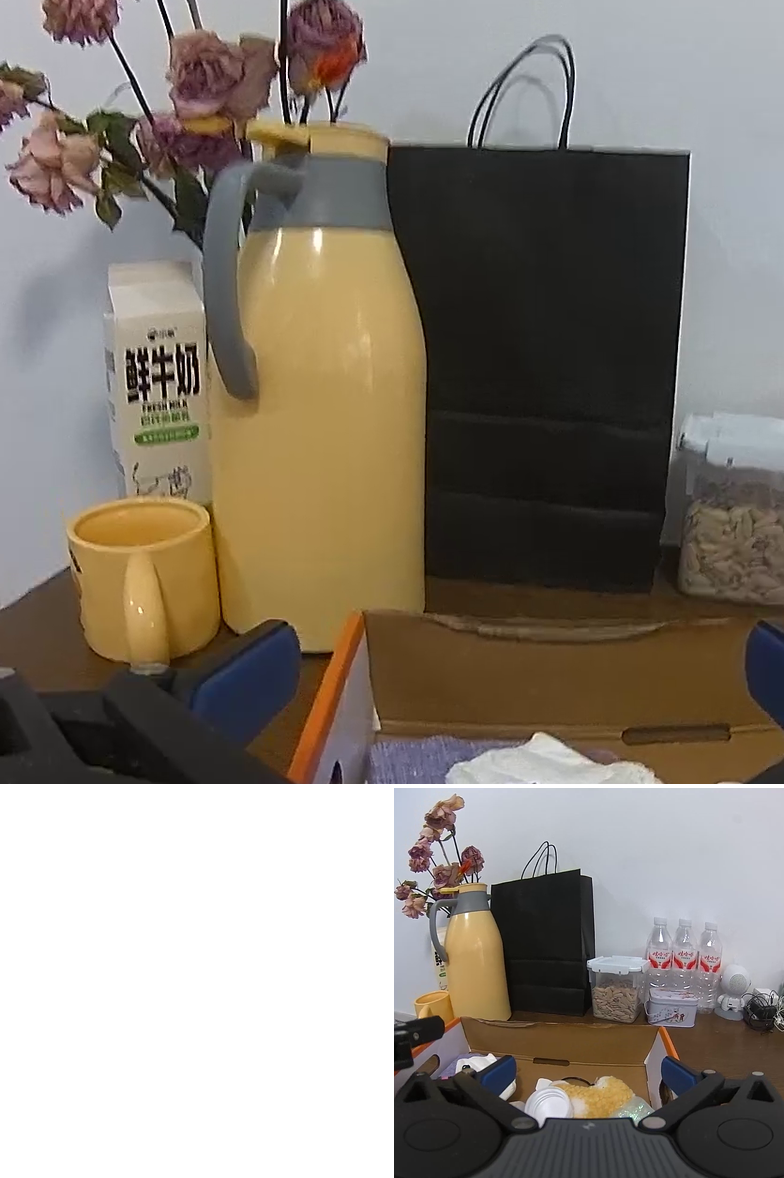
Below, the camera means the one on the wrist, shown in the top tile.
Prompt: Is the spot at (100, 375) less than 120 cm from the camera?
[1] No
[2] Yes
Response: 2

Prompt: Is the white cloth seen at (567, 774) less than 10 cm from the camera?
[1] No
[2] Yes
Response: 1

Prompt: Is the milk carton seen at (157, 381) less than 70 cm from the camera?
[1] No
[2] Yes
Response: 2

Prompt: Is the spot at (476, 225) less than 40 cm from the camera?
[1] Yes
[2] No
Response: 2

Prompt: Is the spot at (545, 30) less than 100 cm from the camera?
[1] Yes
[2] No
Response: 1

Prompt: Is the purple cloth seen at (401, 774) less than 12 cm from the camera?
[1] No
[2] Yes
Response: 1

